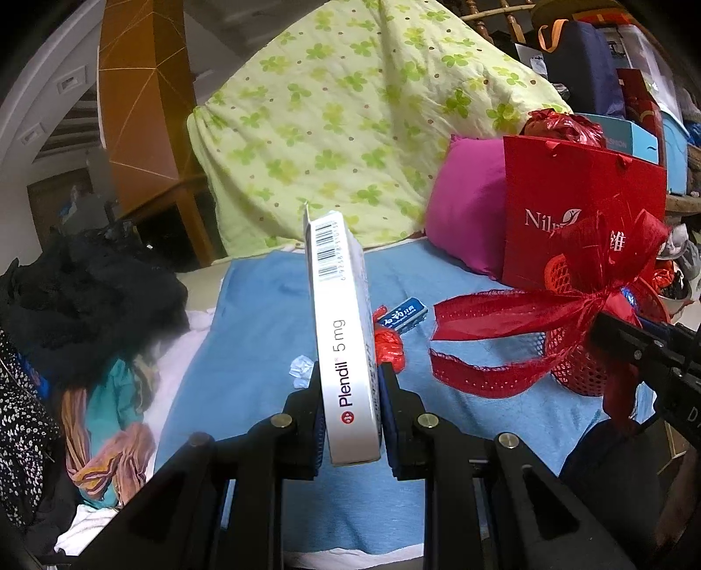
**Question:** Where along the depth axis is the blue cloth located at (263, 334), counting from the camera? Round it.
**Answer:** I'd say 23 inches.

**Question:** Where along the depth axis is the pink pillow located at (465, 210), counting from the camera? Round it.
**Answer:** I'd say 23 inches.

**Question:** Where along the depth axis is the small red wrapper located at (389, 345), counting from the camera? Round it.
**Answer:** I'd say 16 inches.

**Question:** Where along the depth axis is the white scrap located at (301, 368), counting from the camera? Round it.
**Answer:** I'd say 18 inches.

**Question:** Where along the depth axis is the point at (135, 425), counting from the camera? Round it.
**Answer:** I'd say 14 inches.

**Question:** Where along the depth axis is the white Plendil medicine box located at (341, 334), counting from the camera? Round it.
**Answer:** I'd say 4 inches.

